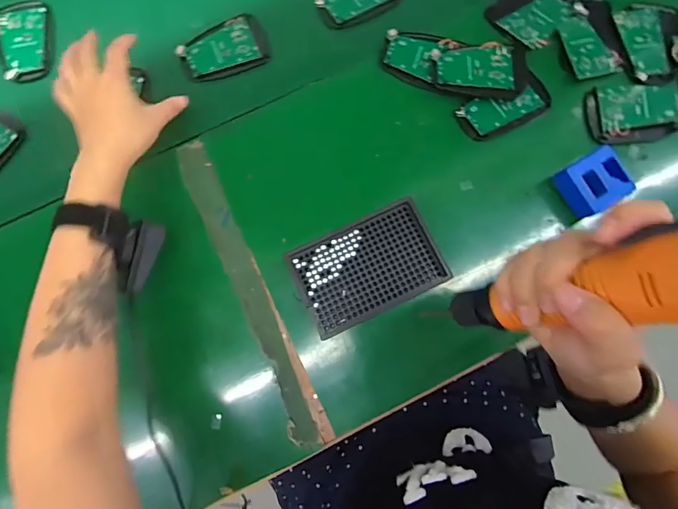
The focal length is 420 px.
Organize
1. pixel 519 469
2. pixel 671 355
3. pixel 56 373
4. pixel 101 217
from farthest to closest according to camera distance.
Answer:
1. pixel 519 469
2. pixel 671 355
3. pixel 101 217
4. pixel 56 373

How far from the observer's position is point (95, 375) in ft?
0.96

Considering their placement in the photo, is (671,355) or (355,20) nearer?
(671,355)

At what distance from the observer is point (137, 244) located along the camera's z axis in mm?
371

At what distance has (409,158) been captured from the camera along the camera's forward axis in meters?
0.44

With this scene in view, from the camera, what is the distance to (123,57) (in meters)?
0.38

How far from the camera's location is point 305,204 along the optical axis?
43.5cm

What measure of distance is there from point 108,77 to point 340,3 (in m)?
0.26

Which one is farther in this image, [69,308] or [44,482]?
[69,308]

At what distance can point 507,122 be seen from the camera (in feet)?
1.44

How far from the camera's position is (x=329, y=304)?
15.71 inches

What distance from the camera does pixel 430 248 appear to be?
404 mm

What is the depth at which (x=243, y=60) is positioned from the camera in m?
0.46

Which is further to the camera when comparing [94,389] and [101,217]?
[101,217]

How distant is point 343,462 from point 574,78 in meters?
0.51

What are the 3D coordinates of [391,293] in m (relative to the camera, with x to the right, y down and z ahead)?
(0.050, 0.037, 0.397)

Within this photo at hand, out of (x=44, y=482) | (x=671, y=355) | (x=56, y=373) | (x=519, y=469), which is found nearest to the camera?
(x=44, y=482)

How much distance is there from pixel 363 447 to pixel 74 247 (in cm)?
37.7

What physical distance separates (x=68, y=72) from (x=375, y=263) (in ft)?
1.10

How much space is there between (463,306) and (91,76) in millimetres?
375

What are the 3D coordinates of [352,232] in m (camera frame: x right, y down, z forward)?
(0.014, -0.022, 0.410)

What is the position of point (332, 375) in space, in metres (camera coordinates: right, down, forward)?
(-0.007, 0.116, 0.400)
